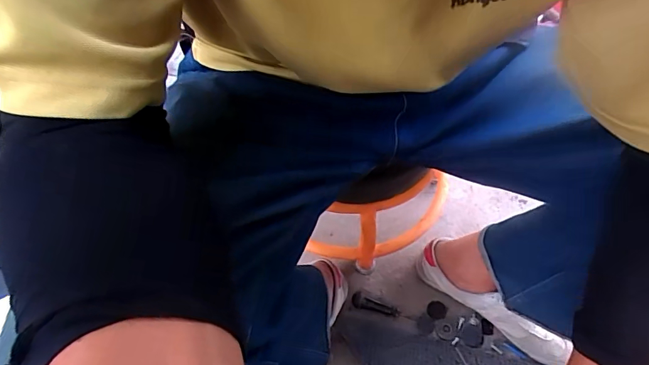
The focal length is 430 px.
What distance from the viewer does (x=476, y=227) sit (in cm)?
76.9

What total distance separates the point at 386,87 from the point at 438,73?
0.146ft

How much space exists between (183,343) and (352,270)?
1.917ft

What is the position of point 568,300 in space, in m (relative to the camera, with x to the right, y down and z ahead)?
(0.294, 0.142, 0.515)

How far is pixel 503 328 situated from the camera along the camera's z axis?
630 mm

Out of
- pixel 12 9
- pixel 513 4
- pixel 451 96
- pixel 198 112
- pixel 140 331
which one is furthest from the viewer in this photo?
pixel 451 96

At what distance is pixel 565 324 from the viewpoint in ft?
1.689

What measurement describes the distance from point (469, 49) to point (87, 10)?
0.820 ft

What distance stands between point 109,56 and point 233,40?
0.573 feet

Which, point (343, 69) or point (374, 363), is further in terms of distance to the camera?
point (374, 363)

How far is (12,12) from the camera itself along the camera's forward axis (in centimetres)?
20.0

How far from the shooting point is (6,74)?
21.3cm

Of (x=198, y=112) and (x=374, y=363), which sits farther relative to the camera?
(x=374, y=363)

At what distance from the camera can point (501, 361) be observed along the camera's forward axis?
2.049 ft

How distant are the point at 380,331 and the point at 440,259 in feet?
0.474

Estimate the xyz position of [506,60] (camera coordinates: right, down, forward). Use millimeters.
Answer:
(189, -127, 443)

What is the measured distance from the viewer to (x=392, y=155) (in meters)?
0.444

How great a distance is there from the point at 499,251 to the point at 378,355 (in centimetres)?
23.3

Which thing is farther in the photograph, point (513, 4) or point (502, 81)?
point (502, 81)

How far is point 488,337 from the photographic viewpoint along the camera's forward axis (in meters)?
0.650

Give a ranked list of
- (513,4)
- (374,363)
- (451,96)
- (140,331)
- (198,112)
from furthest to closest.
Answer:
1. (374,363)
2. (451,96)
3. (198,112)
4. (513,4)
5. (140,331)

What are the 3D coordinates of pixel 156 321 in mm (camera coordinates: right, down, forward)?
(-59, 49, 149)

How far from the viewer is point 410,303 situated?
685 millimetres
